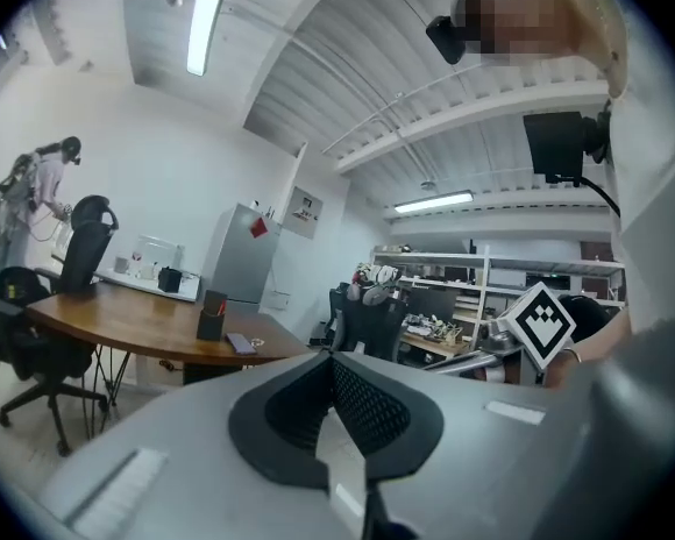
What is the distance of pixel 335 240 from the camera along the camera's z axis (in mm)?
2699

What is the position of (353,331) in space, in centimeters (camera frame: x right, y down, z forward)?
(12.9, 49.8, 138.4)

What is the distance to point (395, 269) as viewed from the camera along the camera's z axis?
1.21 meters

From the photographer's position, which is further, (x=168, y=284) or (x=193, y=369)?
(x=193, y=369)

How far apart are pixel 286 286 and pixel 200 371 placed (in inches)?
55.41

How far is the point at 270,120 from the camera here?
1875mm

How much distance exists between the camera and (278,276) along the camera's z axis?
2.14 m

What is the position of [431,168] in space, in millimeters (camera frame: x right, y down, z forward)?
(1380, -1483, 2190)

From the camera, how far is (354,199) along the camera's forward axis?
3.12m

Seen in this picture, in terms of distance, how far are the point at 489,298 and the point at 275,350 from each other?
2.99 meters

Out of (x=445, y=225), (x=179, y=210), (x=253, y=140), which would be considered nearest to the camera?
(x=179, y=210)

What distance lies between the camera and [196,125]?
1368 mm

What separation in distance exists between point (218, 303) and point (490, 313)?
3008 mm

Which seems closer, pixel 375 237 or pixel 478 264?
pixel 478 264

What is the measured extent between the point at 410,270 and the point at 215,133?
3.94 m

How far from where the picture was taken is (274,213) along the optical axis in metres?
2.20

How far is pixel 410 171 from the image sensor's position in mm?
2413

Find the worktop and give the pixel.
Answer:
[134,319]
